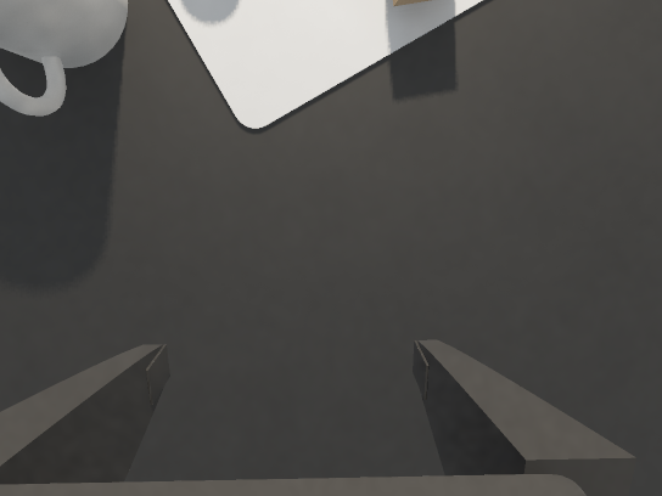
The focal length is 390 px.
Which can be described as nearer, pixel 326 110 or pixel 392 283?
pixel 326 110

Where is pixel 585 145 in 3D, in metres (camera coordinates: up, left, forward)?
(0.078, -0.194, 0.300)

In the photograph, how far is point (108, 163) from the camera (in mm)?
270

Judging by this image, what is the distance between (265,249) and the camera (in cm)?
29.5

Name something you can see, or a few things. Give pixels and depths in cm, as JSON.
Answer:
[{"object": "mug", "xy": [29, 9], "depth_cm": 17.7}]

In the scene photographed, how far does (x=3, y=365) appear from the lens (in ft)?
0.97

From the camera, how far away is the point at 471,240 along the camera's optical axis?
30.9 cm

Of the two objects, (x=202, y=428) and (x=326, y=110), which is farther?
(x=202, y=428)

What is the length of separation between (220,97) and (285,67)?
5.0cm

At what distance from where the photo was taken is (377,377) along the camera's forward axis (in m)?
0.33

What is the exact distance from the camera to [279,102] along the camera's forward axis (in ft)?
0.88

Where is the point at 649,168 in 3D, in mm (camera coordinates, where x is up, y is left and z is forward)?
(62, -248, 309)

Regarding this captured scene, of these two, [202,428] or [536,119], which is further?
[202,428]

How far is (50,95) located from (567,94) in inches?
13.71

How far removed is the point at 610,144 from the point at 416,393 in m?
0.25

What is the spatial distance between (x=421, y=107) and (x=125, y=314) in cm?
27.1

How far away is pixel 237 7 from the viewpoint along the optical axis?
25.3 cm

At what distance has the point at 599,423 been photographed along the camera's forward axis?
1.179 ft
